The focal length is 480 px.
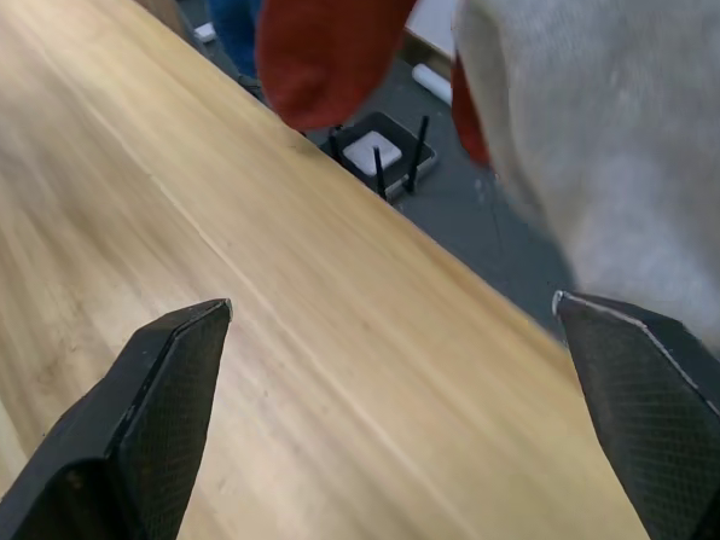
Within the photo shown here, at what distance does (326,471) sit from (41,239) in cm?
23.8

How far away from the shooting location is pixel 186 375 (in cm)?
7.9

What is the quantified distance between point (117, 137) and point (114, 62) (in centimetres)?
10.0

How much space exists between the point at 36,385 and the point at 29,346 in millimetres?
27

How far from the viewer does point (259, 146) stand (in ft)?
1.099

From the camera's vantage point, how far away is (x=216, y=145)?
335 millimetres

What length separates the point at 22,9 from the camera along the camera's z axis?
0.455 metres

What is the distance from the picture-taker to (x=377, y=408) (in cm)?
24.3

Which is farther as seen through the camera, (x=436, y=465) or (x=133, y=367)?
(x=436, y=465)

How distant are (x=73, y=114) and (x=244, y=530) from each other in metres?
0.334

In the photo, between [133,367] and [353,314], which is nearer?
[133,367]

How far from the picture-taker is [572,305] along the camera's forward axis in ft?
0.329

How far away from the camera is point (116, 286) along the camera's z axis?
0.283 m

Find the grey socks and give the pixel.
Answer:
(620,131)

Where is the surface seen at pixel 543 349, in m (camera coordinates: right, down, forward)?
(0.099, 0.043, 0.257)

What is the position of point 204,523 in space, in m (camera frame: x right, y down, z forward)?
(-0.072, 0.117, 0.217)

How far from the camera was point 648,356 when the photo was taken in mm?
73

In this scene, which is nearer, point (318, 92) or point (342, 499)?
point (342, 499)
